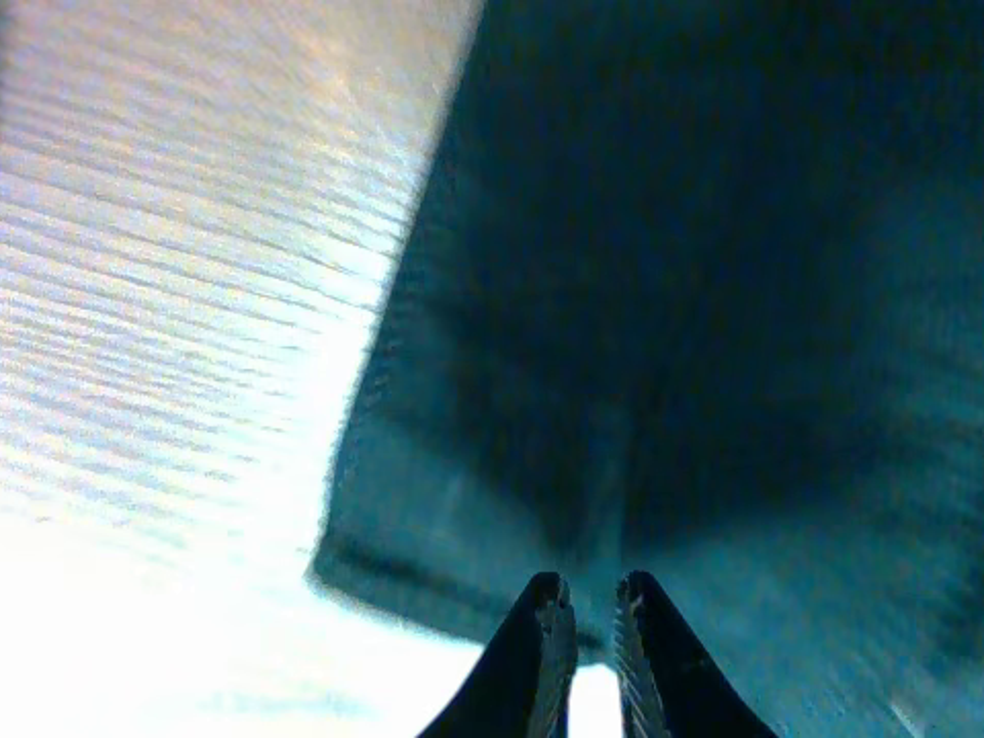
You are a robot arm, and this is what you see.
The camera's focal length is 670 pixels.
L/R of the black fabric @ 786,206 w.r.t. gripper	right
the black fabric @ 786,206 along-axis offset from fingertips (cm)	4
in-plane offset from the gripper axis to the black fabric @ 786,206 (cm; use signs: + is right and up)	3, 5
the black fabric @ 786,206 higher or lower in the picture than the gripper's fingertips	higher
